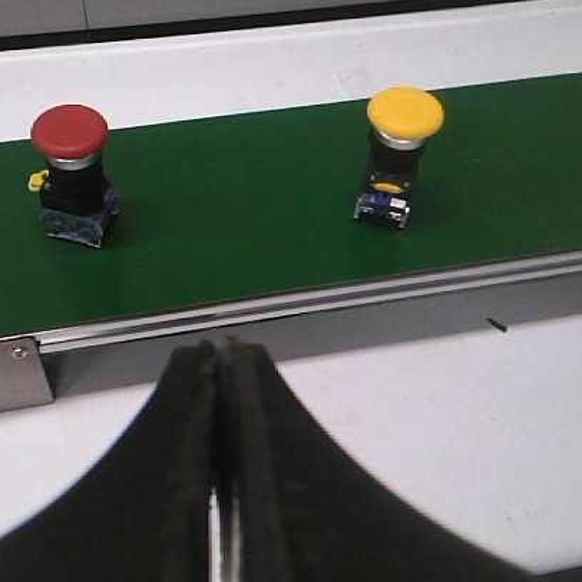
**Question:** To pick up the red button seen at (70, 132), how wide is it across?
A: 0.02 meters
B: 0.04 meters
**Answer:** B

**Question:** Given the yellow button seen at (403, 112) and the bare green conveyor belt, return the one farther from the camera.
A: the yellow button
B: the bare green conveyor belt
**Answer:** B

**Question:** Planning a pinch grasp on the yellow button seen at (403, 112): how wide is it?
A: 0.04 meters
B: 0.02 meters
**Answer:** A

